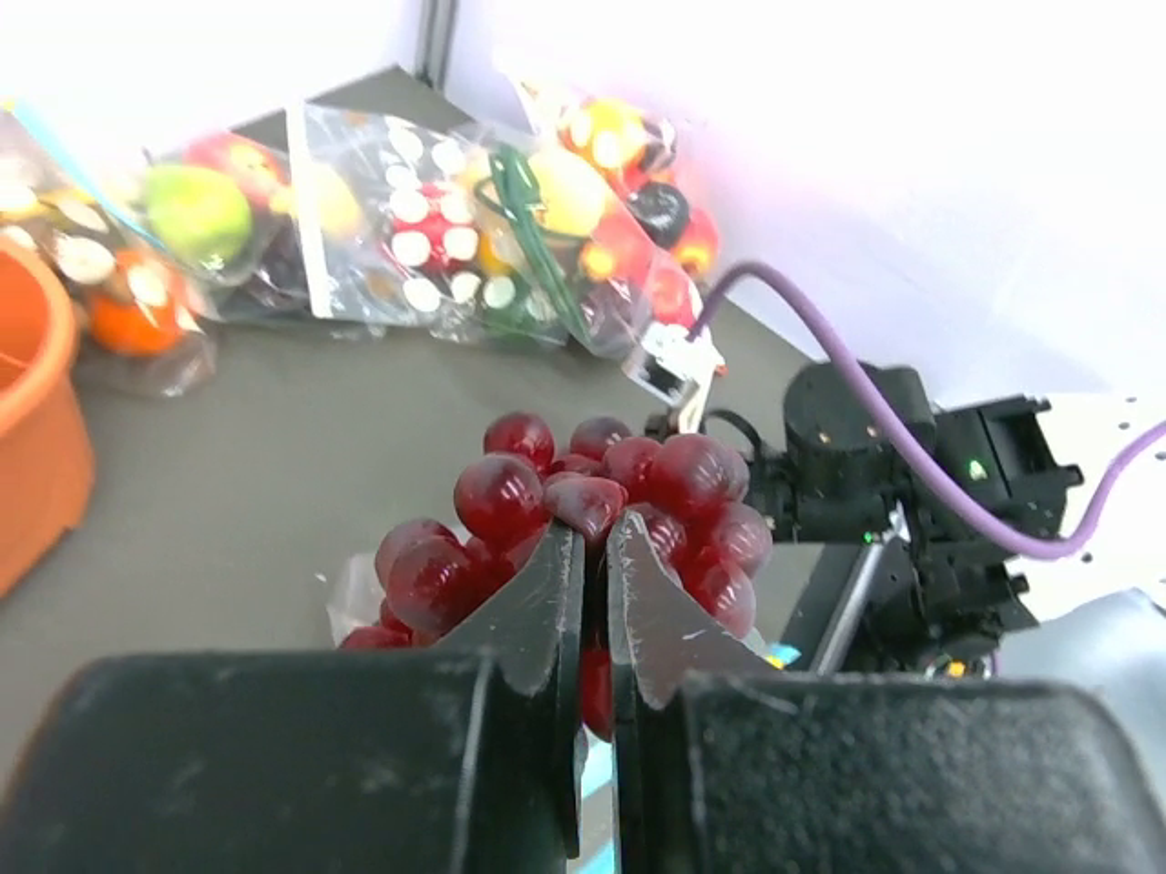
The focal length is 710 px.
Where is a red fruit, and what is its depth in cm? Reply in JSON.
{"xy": [500, 490], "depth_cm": 15.3}
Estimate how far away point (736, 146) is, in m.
0.738
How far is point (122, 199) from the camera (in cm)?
50.6
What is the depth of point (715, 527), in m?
0.167
